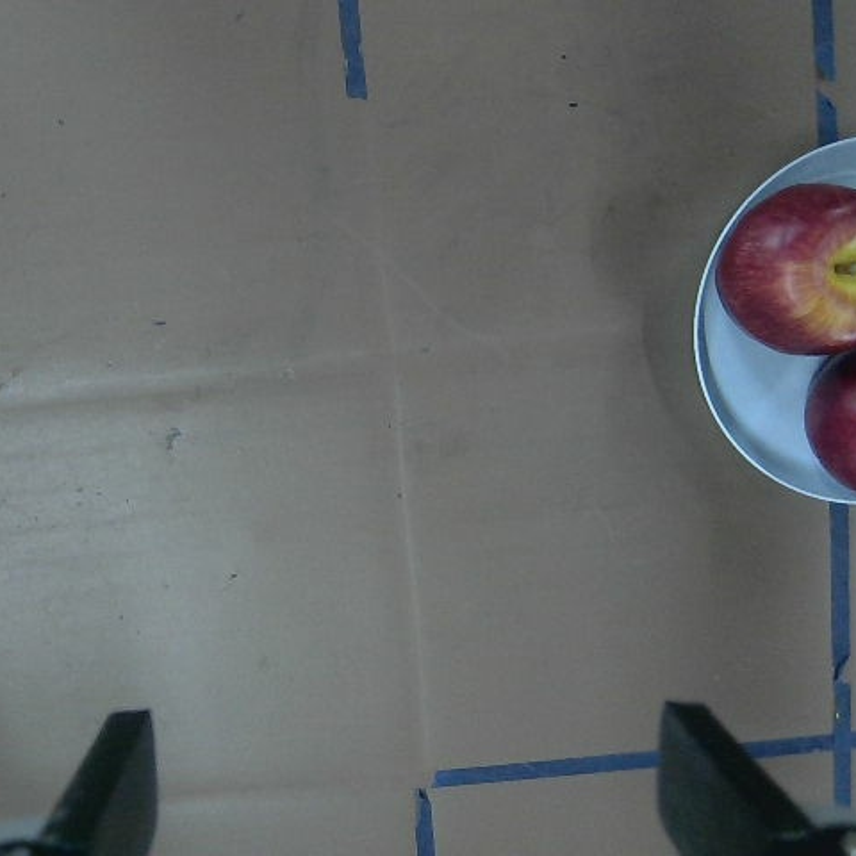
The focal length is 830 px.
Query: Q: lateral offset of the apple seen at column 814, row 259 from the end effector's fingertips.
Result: 192 mm to the right
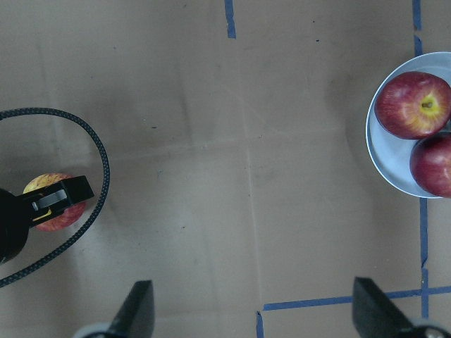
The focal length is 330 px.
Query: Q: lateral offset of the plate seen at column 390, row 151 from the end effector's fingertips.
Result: 200 mm to the right
